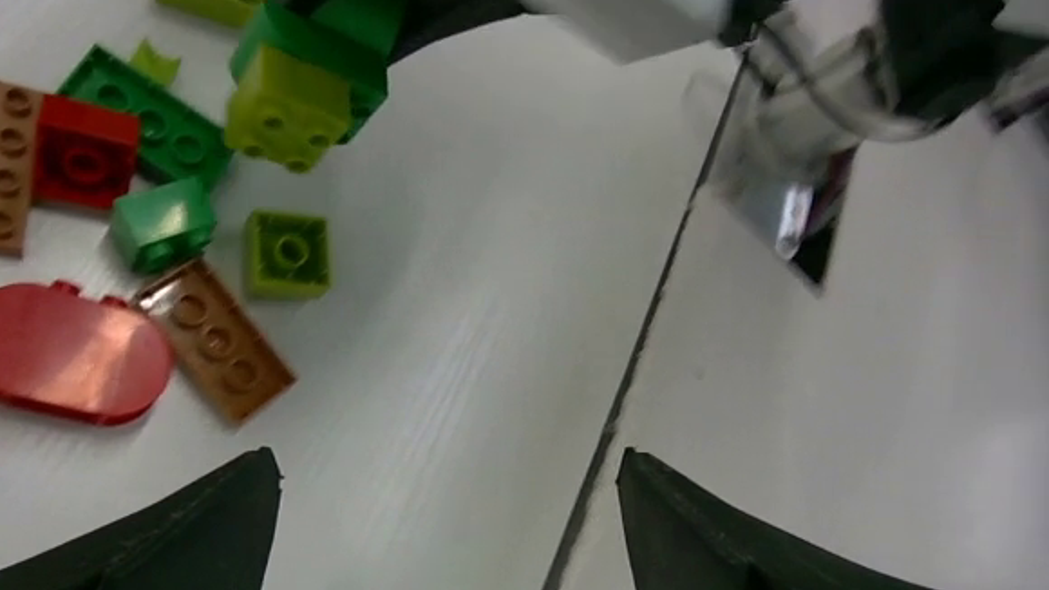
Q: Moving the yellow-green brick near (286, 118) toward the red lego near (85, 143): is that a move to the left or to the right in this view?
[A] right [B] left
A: [B]
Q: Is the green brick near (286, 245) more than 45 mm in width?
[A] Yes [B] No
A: [B]
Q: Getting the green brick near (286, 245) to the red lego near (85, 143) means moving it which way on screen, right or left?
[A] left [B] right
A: [A]
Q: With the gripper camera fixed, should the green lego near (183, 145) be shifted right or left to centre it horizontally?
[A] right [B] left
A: [A]
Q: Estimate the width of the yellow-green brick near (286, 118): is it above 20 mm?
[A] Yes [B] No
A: [A]
